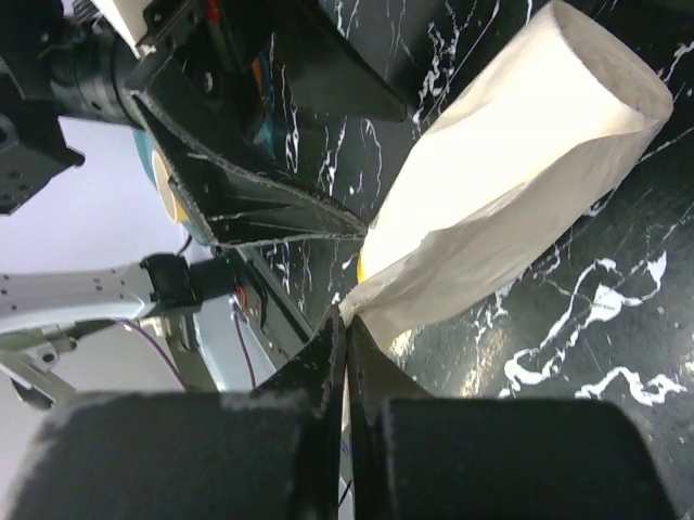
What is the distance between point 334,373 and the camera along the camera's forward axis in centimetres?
9.0

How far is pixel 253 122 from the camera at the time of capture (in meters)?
0.261

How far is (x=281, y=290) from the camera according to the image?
547mm

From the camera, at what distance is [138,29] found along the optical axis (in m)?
0.171

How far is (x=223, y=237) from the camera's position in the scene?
22.4 centimetres

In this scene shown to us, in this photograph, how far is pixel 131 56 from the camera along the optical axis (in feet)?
0.675

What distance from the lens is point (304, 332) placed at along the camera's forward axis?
1.720 ft

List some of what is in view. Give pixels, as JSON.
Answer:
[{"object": "trash bags", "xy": [510, 183]}]

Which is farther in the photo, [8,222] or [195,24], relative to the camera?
[8,222]

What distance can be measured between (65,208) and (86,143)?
0.136 m

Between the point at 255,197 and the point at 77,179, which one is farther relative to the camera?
the point at 77,179

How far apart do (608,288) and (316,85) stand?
0.202m

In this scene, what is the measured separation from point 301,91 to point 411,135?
7.7 cm

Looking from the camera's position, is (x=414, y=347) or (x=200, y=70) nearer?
(x=200, y=70)

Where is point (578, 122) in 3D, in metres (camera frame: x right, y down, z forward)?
(0.073, -0.045, 0.134)

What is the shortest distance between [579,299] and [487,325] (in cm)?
6.7

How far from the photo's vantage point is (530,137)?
0.470 feet

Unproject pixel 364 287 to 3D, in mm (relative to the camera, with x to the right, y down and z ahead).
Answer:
(4, 8, 141)
